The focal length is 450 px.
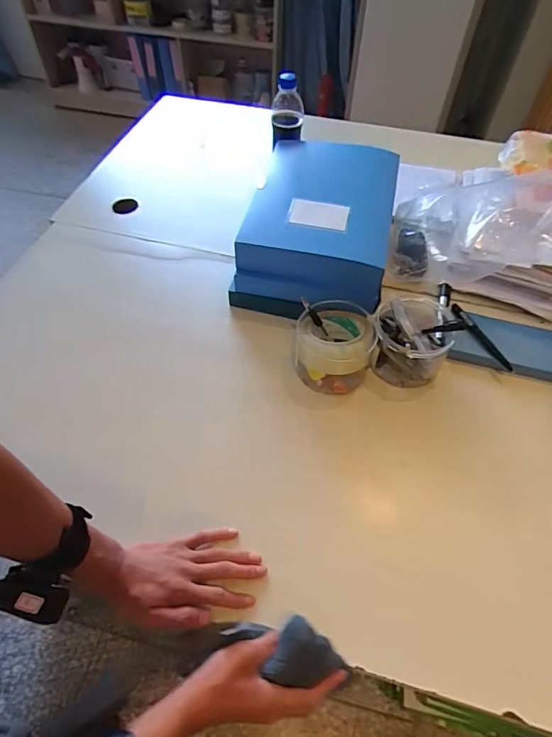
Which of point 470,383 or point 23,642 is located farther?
point 23,642

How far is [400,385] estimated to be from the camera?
70.8 centimetres

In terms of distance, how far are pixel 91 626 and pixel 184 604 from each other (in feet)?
3.002

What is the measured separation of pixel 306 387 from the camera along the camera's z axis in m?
0.717

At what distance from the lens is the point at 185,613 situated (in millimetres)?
485

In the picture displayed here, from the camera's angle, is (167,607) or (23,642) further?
(23,642)

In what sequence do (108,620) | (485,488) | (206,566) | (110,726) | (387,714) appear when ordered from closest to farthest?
(110,726) → (206,566) → (485,488) → (387,714) → (108,620)

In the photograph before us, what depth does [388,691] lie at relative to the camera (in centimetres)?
109.9

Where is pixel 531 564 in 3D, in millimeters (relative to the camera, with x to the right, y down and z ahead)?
(315, 242, 558)

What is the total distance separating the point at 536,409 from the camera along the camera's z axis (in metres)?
0.681

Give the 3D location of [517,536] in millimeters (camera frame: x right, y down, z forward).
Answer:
(308, 214, 576)

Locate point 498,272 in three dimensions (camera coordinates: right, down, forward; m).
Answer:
(0.393, -0.170, 0.797)

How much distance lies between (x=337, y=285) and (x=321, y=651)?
498 millimetres

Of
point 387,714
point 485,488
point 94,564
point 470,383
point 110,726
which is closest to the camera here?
point 110,726

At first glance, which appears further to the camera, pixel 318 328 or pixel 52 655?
pixel 52 655

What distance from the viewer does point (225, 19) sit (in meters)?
2.279

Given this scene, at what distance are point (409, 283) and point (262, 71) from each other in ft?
6.932

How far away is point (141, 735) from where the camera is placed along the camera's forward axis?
409 millimetres

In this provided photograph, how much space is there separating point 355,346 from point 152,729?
48.0cm

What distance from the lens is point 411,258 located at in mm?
771

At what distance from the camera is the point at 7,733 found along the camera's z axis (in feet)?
3.281

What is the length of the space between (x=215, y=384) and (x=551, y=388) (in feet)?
1.741

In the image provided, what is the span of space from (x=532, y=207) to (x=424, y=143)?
0.473 meters
